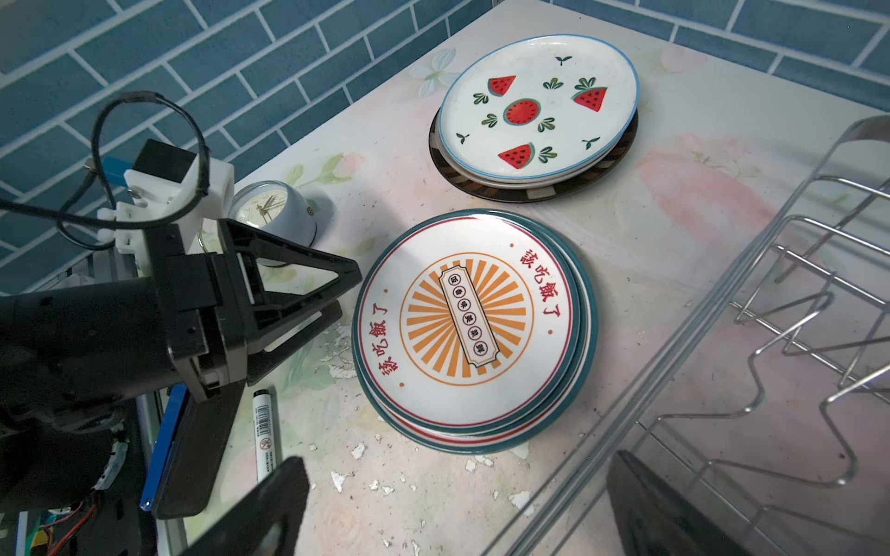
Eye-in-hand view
Hey, the gripper's getting a bit close to the dish rack at pixel (752, 412) — which way should it scoot sideways to line up?
Answer: right
Hey, is the plate at pixel (545, 99) off to the right of your fingertips?
Answer: yes
For the plate at pixel (545, 99) to reach the dish rack at pixel (752, 412), which depth direction relative to the camera is needed: farther or closer?
Answer: closer
